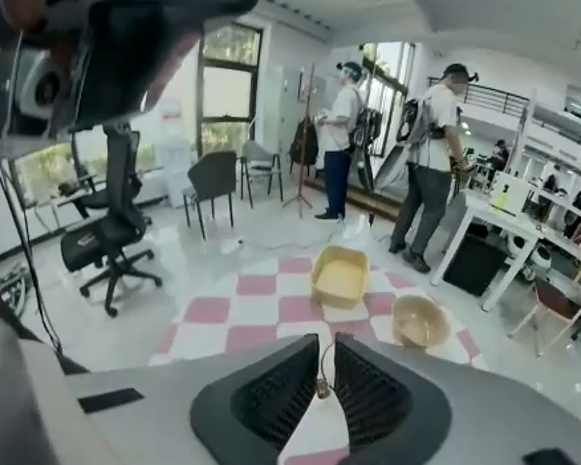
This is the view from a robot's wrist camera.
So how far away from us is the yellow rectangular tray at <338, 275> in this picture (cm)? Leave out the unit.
47.1
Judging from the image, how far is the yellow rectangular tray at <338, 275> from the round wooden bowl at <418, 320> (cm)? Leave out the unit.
21.0
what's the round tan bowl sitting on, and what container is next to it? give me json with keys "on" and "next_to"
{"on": "pink and white checkered surface", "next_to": "yellow rectangular tray"}
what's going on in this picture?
a gripper is held over a checkered surface with two yellowish containers on it, in a bright room with chairs, desks and people wearing backpacks and headgear.
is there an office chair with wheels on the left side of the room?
yes, a black one
